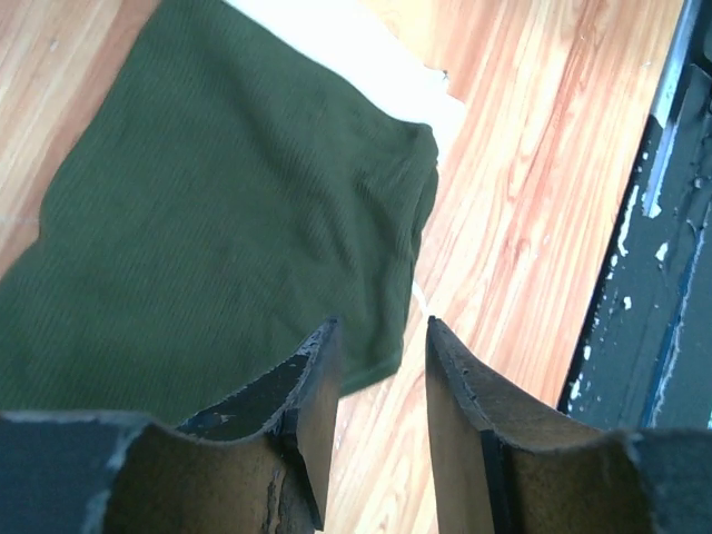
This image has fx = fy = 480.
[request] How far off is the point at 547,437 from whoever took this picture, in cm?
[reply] 6.4
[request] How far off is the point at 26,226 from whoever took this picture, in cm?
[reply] 18.8
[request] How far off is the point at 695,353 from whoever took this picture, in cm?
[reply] 29.8
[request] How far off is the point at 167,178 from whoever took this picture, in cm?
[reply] 19.9
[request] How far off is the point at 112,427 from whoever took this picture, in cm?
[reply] 3.5
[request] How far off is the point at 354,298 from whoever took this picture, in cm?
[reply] 21.3
